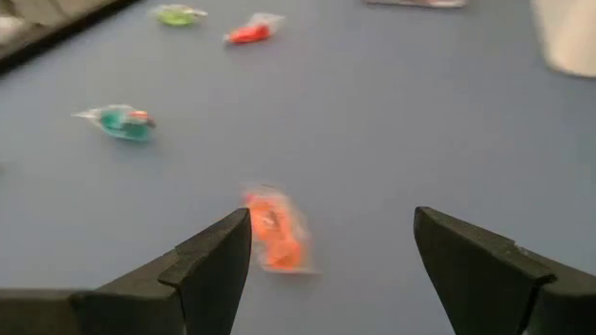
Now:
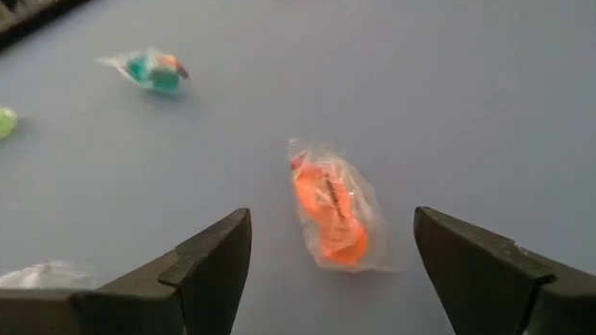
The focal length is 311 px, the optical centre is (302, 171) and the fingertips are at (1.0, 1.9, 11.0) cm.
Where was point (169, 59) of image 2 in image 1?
[140, 114]
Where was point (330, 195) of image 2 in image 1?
[274, 221]
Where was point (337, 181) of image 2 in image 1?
[279, 211]
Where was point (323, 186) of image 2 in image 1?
[268, 215]
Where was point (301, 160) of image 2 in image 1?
[252, 196]
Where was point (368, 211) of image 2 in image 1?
[301, 232]
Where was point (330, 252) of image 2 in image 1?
[274, 261]
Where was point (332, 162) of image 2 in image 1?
[275, 197]
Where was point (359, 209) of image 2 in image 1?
[295, 231]
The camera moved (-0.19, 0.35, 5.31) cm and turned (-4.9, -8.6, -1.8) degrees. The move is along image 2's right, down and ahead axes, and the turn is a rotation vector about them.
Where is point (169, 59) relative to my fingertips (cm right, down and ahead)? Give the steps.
In image 1: (140, 114)
Lens distortion: small
Corrected for the turn = (140, 114) rotated by (4.9, 8.6, 1.8) degrees = (195, 86)
Parallax in y = 86 − 59 = 27 px
Pixels from centre = 86 − 171 = -85 px
Depth = (focal length × move down − pixels from centre × move ahead) ÷ parallax = (311 × 0.35 − (-85) × 5.31) ÷ 27 = (108.85 − (-451.35)) ÷ 27 = 560.2 ÷ 27 = 20.7 cm
Right of the camera = (x − centre x) × depth ÷ focal length = (169 − 302) × 20.7 ÷ 311 = -8.9 cm
Down from the camera = (y − centre y) × depth ÷ focal length = (59 − 171) × 20.7 ÷ 311 = -7.5 cm
Offset = (right, down, depth) − fingertips = (-8.9, -7.5, 20.7) − (1.0, 1.9, 11.0) = (-9.9, -9.4, 9.7) cm
Between the fingers? no
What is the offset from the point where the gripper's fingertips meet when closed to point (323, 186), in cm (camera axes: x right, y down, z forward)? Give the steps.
In image 1: (268, 215)
Lens distortion: small
Corrected for the turn = (268, 215) rotated by (4.9, 8.6, 1.8) degrees = (314, 188)
Parallax in x = 314 − 323 = -9 px, too small to triangulate
Depth ≈ 13.3 cm
Right of the camera = (x − centre x) × depth ÷ focal length = (323 − 302) × 13.3 ÷ 311 = 0.9 cm
Down from the camera = (y − centre y) × depth ÷ focal length = (186 − 171) × 13.3 ÷ 311 = 0.6 cm
Offset = (right, down, depth) − fingertips = (0.9, 0.6, 13.3) − (1.0, 1.9, 11.0) = (-0.1, -1.3, 2.3) cm
Between the fingers? no
